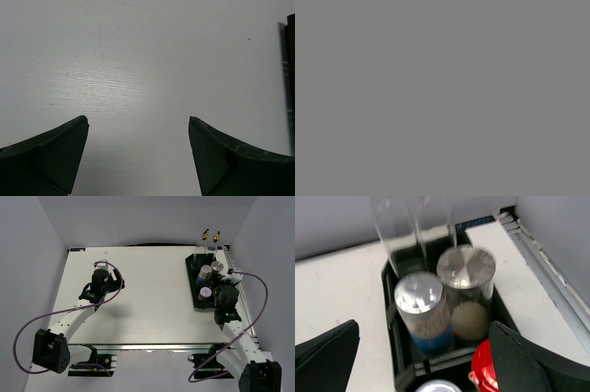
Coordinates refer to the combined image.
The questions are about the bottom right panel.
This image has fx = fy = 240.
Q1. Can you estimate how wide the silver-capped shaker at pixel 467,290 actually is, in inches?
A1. Roughly 2.4 inches.

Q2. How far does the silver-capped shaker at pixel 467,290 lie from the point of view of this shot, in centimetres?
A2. It's about 27.1 centimetres away.

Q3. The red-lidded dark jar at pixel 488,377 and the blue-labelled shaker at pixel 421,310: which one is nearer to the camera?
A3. Looks like the red-lidded dark jar.

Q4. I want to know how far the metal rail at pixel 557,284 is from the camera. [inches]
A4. That's 18.0 inches.

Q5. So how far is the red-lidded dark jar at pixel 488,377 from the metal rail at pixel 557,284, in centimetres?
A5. That's roughly 32.2 centimetres.

